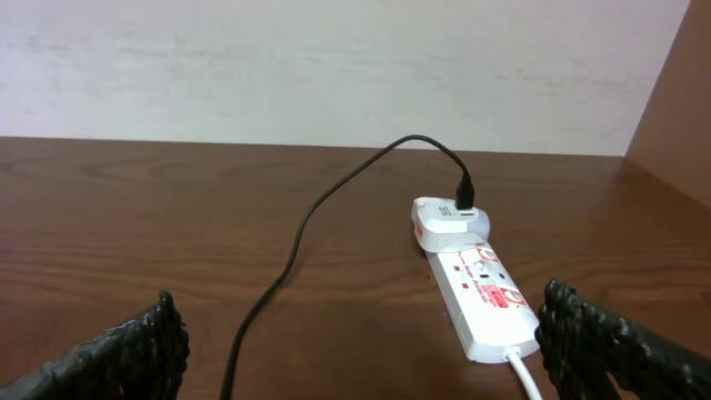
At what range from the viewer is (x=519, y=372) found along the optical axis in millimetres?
256

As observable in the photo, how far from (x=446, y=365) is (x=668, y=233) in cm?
37.8

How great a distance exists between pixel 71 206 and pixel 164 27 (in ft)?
0.902

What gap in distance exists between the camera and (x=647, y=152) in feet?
2.016

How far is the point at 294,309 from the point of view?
0.308 meters

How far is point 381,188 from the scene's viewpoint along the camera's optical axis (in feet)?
1.639

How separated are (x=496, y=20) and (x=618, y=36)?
0.200 metres

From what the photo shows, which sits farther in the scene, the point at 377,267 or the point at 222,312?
the point at 377,267

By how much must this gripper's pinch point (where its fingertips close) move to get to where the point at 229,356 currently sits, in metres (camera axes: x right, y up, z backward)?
(-0.091, -0.082, -0.171)

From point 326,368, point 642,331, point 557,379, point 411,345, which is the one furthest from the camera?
point 411,345

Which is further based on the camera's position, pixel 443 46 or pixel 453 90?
pixel 453 90

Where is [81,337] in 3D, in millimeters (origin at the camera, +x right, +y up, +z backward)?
(-207, -107, -273)

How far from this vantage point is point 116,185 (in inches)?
18.42

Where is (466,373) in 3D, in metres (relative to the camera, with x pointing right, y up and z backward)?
(0.084, -0.129, -0.264)

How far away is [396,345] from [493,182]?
13.39 inches

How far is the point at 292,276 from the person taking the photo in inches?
13.51

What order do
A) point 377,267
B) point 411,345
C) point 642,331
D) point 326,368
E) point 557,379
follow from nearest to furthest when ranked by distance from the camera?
point 642,331 → point 557,379 → point 326,368 → point 411,345 → point 377,267

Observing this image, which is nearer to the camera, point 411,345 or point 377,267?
point 411,345

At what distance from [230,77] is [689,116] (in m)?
0.699

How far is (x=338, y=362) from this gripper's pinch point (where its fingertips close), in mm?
194

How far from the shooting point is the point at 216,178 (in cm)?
49.8

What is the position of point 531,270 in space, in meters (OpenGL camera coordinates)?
(0.185, -0.075, -0.370)

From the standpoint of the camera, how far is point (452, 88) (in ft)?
1.902

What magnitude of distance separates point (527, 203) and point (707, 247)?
20.1 cm

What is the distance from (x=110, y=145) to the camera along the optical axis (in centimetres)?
56.9

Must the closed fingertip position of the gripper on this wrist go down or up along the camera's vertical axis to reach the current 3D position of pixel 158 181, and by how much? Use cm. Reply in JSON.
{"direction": "up", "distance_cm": 5.7}

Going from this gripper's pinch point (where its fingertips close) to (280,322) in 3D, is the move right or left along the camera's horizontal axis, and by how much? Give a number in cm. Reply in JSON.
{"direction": "left", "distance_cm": 5.9}
